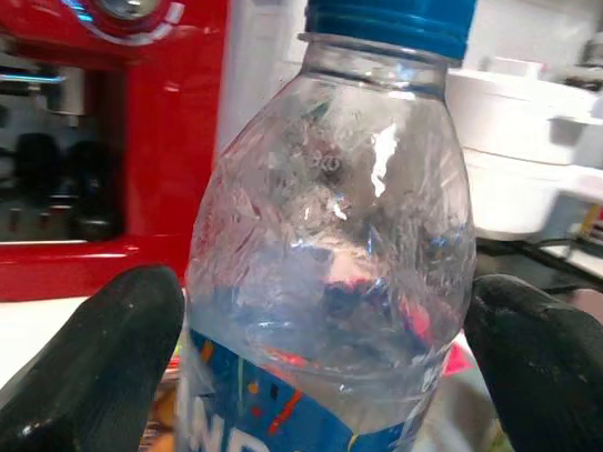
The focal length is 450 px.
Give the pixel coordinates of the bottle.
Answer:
(333, 252)

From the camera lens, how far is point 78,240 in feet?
1.17

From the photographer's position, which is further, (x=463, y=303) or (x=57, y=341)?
(x=463, y=303)

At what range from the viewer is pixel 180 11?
30.0 cm

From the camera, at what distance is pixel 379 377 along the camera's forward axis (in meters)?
0.09

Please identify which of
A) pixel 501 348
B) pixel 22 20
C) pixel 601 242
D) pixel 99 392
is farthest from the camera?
pixel 601 242

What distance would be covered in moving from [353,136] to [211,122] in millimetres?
279

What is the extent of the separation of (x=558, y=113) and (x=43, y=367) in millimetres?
501

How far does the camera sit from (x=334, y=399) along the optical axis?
0.280ft

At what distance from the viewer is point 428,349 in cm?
8.9

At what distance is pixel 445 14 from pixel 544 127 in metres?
0.45

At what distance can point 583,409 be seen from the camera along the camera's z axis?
6.5 centimetres

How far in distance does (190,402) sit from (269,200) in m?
0.05

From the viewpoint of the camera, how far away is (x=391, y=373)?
88mm

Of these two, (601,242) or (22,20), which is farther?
(601,242)

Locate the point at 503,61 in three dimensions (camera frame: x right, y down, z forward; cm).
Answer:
(22.2, -18.0, 50.9)

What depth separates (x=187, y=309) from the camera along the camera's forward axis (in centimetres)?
9.8

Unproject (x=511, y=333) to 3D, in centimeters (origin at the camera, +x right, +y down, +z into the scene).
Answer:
(3.8, 1.9, 8.2)
